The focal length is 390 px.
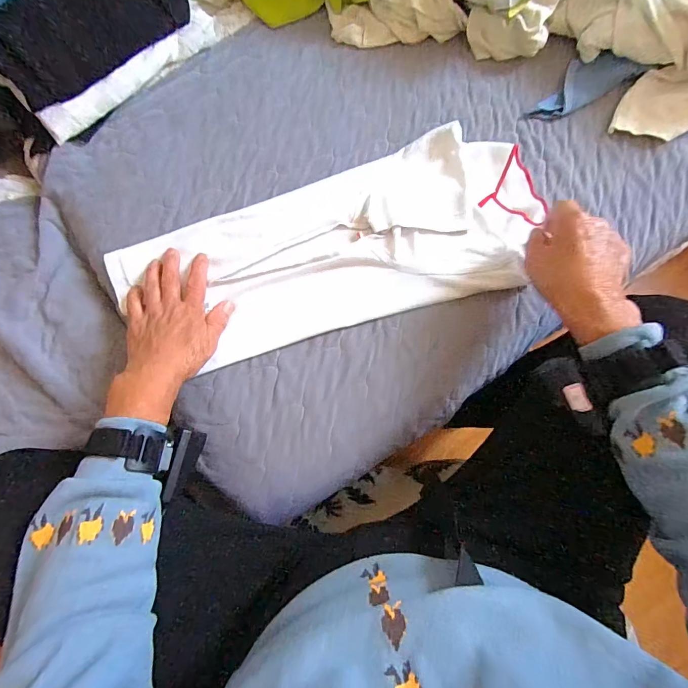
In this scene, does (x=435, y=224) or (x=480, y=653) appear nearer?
(x=480, y=653)

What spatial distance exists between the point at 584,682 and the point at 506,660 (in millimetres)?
38

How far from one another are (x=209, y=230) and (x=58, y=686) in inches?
16.25

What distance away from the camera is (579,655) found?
0.764ft

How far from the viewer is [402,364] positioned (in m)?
0.441

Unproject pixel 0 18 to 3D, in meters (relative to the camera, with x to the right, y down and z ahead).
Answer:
(-0.377, -0.358, 0.406)

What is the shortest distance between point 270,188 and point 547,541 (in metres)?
0.515

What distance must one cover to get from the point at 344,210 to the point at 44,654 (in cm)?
45.7

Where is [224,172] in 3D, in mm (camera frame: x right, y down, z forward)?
(-151, -217, 481)

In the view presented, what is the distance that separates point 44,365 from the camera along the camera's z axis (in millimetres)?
442

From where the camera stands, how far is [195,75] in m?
0.512

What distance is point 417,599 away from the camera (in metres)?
0.272

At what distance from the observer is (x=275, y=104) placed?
502 millimetres

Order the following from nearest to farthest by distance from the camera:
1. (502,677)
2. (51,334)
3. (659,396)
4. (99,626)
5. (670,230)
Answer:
(502,677) < (99,626) < (659,396) < (51,334) < (670,230)

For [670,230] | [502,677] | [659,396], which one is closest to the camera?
[502,677]

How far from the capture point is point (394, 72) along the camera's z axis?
519 millimetres

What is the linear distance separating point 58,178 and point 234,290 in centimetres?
27.5

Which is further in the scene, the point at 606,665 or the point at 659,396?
the point at 659,396

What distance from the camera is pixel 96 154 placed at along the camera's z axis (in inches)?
19.14

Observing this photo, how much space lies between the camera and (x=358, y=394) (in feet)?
1.432

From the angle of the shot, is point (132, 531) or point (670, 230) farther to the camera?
point (670, 230)

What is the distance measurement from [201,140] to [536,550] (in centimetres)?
62.5

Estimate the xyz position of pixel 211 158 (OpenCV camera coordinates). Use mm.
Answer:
(-168, -235, 483)
